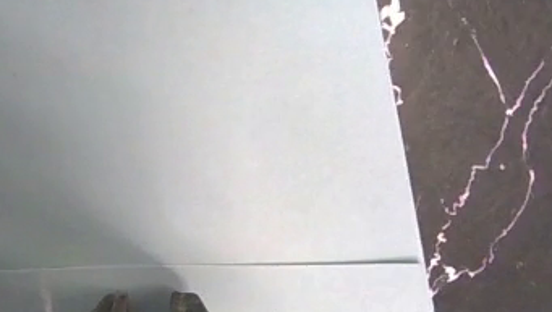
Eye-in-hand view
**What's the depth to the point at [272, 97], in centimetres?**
Approximately 14.5 cm.

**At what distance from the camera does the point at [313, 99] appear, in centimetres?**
14.7 cm.

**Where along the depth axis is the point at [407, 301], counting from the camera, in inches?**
I'd estimate 6.6 in.

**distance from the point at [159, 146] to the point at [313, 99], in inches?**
Somewhere around 1.3 in.

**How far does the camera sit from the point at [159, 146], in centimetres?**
I'd estimate 14.0 cm.

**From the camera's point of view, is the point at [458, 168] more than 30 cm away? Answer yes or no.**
No

